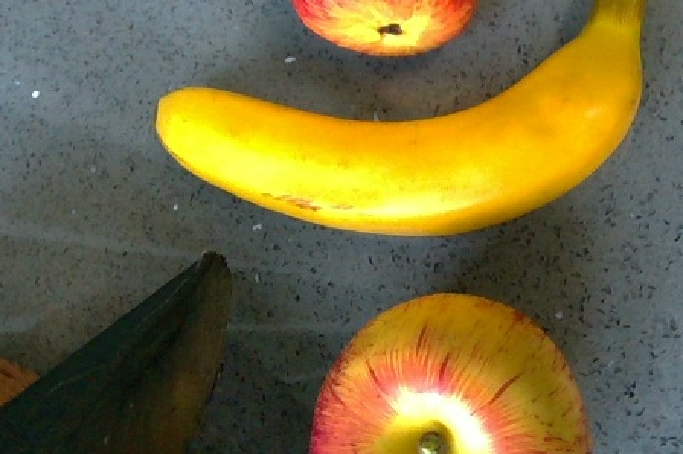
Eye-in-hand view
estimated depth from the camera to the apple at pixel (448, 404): 142 mm
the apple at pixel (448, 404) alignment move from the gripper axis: Left 1 mm, then down 54 mm
